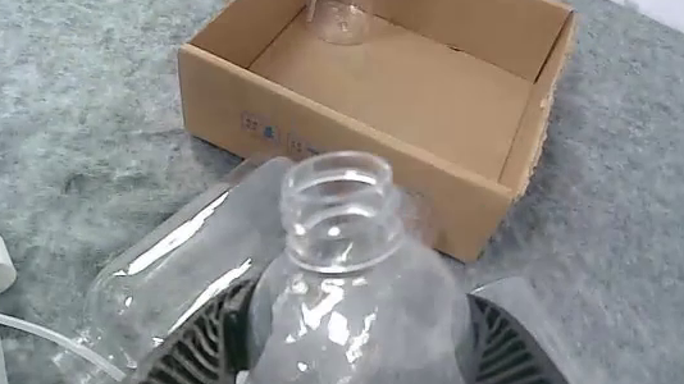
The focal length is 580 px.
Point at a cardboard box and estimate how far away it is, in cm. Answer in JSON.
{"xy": [445, 94], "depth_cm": 34.0}
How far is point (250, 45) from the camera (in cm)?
31.8
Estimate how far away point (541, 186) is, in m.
0.297
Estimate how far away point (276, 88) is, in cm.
24.5
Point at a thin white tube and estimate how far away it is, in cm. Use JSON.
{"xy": [21, 321], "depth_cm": 21.7}
